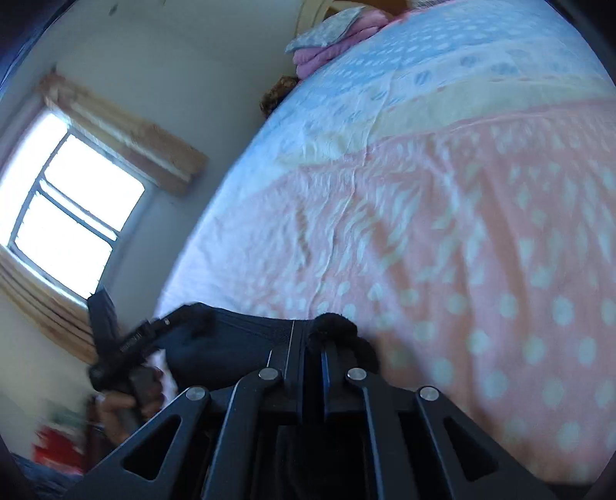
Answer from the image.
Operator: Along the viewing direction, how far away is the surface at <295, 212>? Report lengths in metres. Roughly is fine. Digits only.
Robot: 0.3
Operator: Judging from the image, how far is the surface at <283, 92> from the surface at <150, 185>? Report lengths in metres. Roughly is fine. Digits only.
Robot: 1.1
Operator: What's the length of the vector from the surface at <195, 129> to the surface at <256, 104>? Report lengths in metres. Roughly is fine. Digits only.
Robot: 0.6
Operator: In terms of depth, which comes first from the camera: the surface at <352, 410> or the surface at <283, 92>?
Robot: surface at <352, 410>
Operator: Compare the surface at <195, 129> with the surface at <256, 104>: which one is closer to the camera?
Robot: surface at <195, 129>
